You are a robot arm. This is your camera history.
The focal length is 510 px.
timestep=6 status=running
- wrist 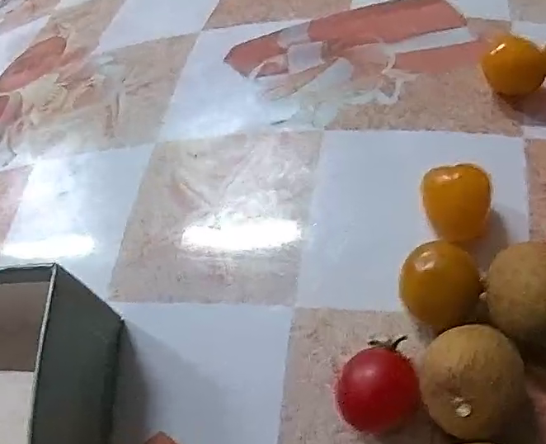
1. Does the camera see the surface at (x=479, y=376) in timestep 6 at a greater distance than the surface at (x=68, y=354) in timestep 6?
no
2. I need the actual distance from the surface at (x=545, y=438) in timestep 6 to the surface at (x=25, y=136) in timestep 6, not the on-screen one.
0.247 m
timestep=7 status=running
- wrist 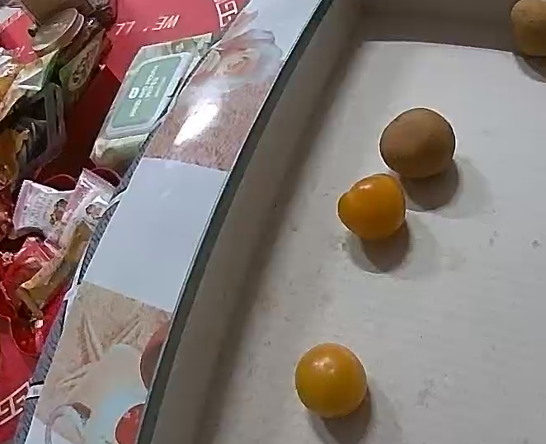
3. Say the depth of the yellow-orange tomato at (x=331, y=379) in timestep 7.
0.136 m
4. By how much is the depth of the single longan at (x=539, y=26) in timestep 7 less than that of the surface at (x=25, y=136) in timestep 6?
0.049 m
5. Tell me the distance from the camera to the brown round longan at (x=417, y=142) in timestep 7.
0.163 m
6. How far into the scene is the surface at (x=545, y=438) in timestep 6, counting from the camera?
0.104 m
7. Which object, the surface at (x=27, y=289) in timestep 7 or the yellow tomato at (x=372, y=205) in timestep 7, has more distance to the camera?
the surface at (x=27, y=289) in timestep 7
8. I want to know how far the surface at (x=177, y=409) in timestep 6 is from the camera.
0.137 m
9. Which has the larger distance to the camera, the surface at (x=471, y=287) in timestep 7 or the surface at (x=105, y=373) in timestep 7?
the surface at (x=105, y=373) in timestep 7
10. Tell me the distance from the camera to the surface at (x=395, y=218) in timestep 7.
0.161 m
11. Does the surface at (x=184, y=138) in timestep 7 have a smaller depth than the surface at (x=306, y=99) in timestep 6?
no
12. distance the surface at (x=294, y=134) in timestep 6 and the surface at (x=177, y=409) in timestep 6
0.096 m
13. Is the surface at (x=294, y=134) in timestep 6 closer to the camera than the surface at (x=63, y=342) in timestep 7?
yes
